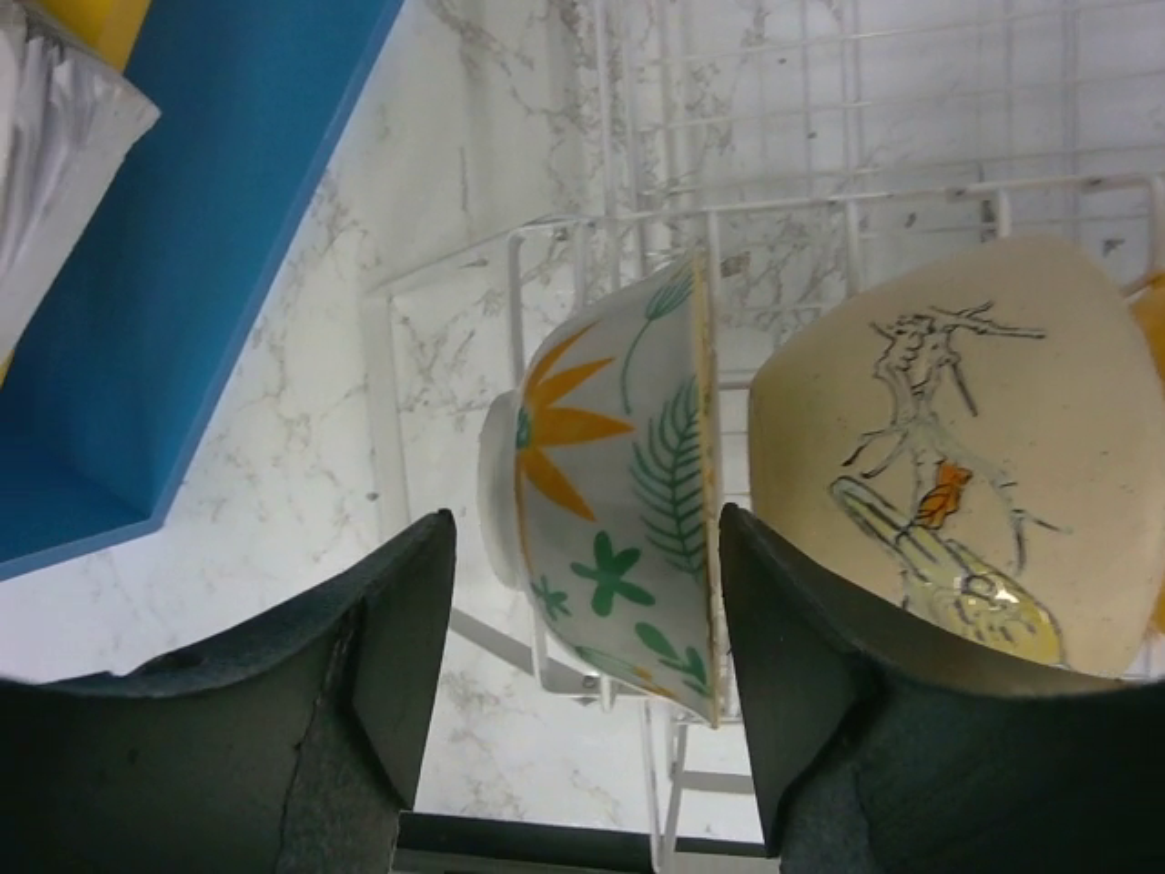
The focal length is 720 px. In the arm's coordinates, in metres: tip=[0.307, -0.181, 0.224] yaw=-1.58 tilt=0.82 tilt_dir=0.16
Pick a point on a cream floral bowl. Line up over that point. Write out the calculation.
Cream floral bowl: at (596, 481)
Going straight down, the gripper lands at: (585, 528)
Gap right in the picture ≈ 0.004 m
Gap up in the picture ≈ 0.011 m
Picture right, in the arm's axes = (cos(yaw), sin(yaw)) = (cos(-1.58), sin(-1.58)) = (-0.009, -1.000)
Picture up, in the arm's axes = (-sin(yaw), cos(yaw)) = (1.000, -0.009)
Move = gap right * picture right + gap up * picture up = 0.004 * (-0.009, -1.000) + 0.011 * (1.000, -0.009) = (0.011, -0.004) m
Target = tip + move = (0.307, -0.181) + (0.011, -0.004) = (0.318, -0.185) m
Distance to move = sqrt(0.011^2 + (-0.004)^2) = 0.012 m
Already lined up (within 0.02 m)? 0.012 < 0.02, so yes
